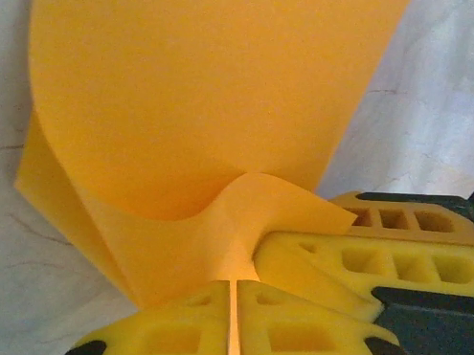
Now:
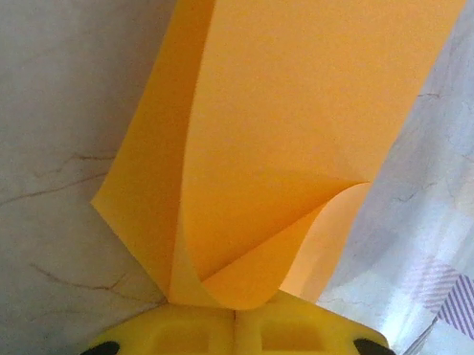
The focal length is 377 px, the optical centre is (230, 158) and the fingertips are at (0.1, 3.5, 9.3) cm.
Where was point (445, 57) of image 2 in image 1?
[398, 55]
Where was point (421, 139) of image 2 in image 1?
[382, 132]
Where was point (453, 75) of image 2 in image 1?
[408, 74]
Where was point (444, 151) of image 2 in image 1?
[406, 148]
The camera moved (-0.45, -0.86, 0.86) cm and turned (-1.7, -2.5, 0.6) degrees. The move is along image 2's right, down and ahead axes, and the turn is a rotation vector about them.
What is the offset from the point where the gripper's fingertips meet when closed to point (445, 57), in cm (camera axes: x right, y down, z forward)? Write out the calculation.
Same point in image 1: (398, 55)
Lens distortion: small
Corrected for the turn = (398, 55) rotated by (1.7, 2.5, -0.6) degrees = (419, 39)
Parallax in x = 419 - 445 = -26 px
Pixels from centre = 419 - 230 = 189 px
Depth = (focal length * move right - pixels from centre * move ahead) / parallax = (377 * (-0.45) - 189 * 0.86) / (-26) = (-169.65 - 162.54) / (-26) = -332.19 / (-26) = 12.8 cm
Right of the camera = (x - centre x) * depth / focal length = (445 - 230) * 12.8 / 377 = 7.3 cm
Down from the camera = (y - centre y) * depth / focal length = (57 - 158) * 12.8 / 377 = -3.4 cm
Offset = (right, down, depth) - fingertips = (7.3, -3.4, 12.8) - (0.1, 3.5, 9.3) = (7.2, -6.9, 3.5) cm
Is that point where the fingertips would close? no
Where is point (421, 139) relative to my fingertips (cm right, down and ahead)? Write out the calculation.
Same point in image 1: (382, 132)
Lens distortion: small
Corrected for the turn = (382, 132) rotated by (1.7, 2.5, -0.6) degrees = (402, 118)
Parallax in y = 118 - 139 = -21 px
Pixels from centre = 118 - 158 = -40 px
Depth = (focal length * move down - pixels from centre * move ahead) / parallax = (377 * (-0.86) - (-40) * 0.86) / (-21) = (-324.22 - (-34.4)) / (-21) = -289.82 / (-21) = 13.8 cm
Right of the camera = (x - centre x) * depth / focal length = (421 - 230) * 13.8 / 377 = 7.0 cm
Down from the camera = (y - centre y) * depth / focal length = (139 - 158) * 13.8 / 377 = -0.7 cm
Offset = (right, down, depth) - fingertips = (7.0, -0.7, 13.8) - (0.1, 3.5, 9.3) = (6.9, -4.2, 4.5) cm
Is that point where the fingertips would close? no
